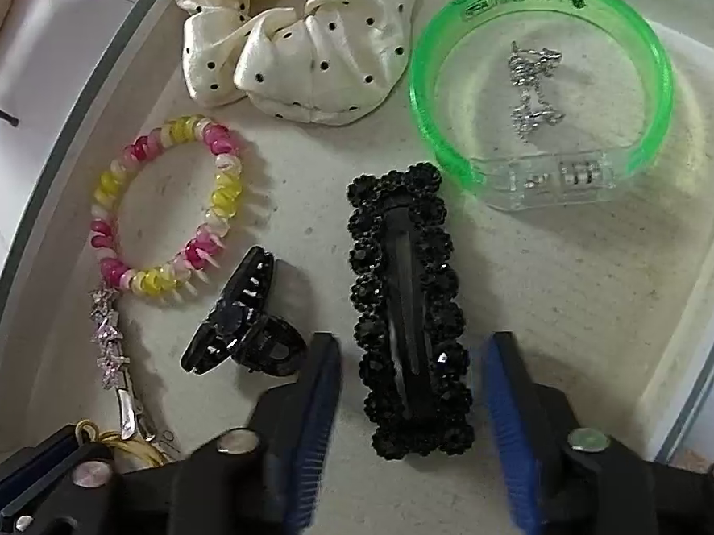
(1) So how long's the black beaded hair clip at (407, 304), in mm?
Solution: 79
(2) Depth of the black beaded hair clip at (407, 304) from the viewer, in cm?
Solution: 12.9
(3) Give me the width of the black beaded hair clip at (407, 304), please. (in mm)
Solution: 27
